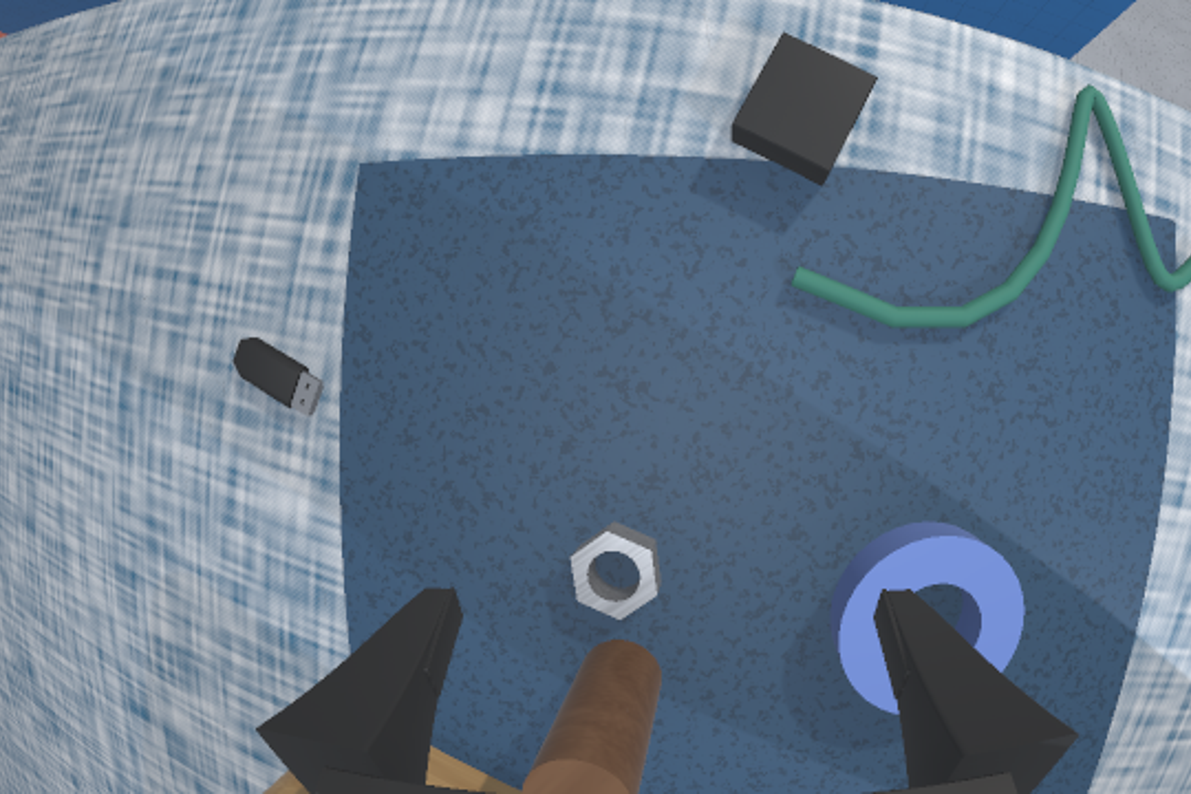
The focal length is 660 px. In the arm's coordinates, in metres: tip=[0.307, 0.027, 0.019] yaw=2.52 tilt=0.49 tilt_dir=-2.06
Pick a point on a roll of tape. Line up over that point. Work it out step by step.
Roll of tape: at (914, 567)
Going straight down, the gripper lands at: (688, 517)
Gap right in the image ≈ 0.070 m
Gap up in the image ≈ -0.012 m
Image right, in the arm's axes = (cos(yaw), sin(yaw)) = (cos(2.52), sin(2.52)) = (-0.813, 0.582)
Image up, in the arm's axes = (-sin(yaw), cos(yaw)) = (-0.582, -0.813)
Move = gap right × image right + gap up × image up = 0.070 × (-0.813, 0.582) + (-0.012) × (-0.582, -0.813) = (-0.050, 0.050) m
Goal = tip + move = (0.307, 0.027) + (-0.050, 0.050) = (0.257, 0.077) m
Distance to move = √((-0.050)² + 0.050²) = 0.071 m
Lined up before the move (within 0.02 m)? 0.071 ≥ 0.02, so no
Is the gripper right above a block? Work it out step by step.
Block: at (801, 109)
Going straight down, the gripper lands at: (688, 517)
Gap right in the image ≈ 0.035 m
Gap up in the image ≈ 0.127 m
Image right, in the arm's axes = (cos(yaw), sin(yaw)) = (cos(2.52), sin(2.52)) = (-0.813, 0.582)
Image up, in the arm's axes = (-sin(yaw), cos(yaw)) = (-0.582, -0.813)
Move = gap right × image right + gap up × image up = 0.035 × (-0.813, 0.582) + 0.127 × (-0.582, -0.813) = (-0.102, -0.083) m
Goal = tip + move = (0.307, 0.027) + (-0.102, -0.083) = (0.205, -0.056) m
Distance to move = √((-0.102)² + (-0.083)²) = 0.132 m
Lined up (within 0.02 m)? 0.132 ≥ 0.02, so no
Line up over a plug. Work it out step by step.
Plug: at (279, 376)
Going straight down, the gripper lands at: (688, 517)
Gap right in the image ≈ -0.150 m
Gap up in the image ≈ 0.046 m
Image right, in the arm's axes = (cos(yaw), sin(yaw)) = (cos(2.52), sin(2.52)) = (-0.813, 0.582)
Image up, in the arm's axes = (-sin(yaw), cos(yaw)) = (-0.582, -0.813)
Move = gap right × image right + gap up × image up = -0.150 × (-0.813, 0.582) + 0.046 × (-0.582, -0.813) = (0.095, -0.125) m
Goal = tip + move = (0.307, 0.027) + (0.095, -0.125) = (0.402, -0.098) m
Distance to move = √(0.095² + (-0.125)²) = 0.157 m
Lined up before the move (within 0.02 m)? 0.157 ≥ 0.02, so no
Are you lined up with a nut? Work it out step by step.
Nut: at (605, 592)
Going straight down, the gripper lands at: (688, 517)
Gap right in the image ≈ -0.026 m
Gap up in the image ≈ -0.024 m
Image right, in the arm's axes = (cos(yaw), sin(yaw)) = (cos(2.52), sin(2.52)) = (-0.813, 0.582)
Image up, in the arm's axes = (-sin(yaw), cos(yaw)) = (-0.582, -0.813)
Move = gap right × image right + gap up × image up = -0.026 × (-0.813, 0.582) + (-0.024) × (-0.582, -0.813) = (0.035, 0.004) m
Goal = tip + move = (0.307, 0.027) + (0.035, 0.004) = (0.342, 0.031) m
Distance to move = √(0.035² + 0.004²) = 0.035 m
Lined up (within 0.02 m)? 0.035 ≥ 0.02, so no
